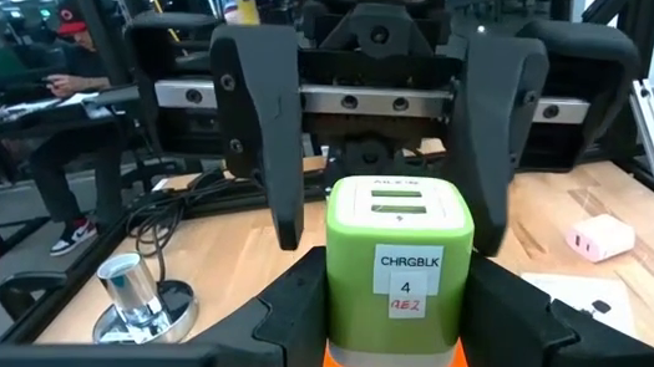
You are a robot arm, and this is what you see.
Depth comparison of the point at (162, 350) and the small green charger block at (400, 274): the farther is the small green charger block at (400, 274).
From the viewpoint of this photo, the point at (505, 227) is 97 millimeters away.
By my estimate, the point at (66, 229) is 2483 millimeters from the camera.
The depth of the point at (496, 215) is 98 millimeters.
Between the point at (267, 67) and the point at (101, 326), the more distant from the lens is the point at (101, 326).
The point at (65, 197) is at a depth of 2434 millimeters.
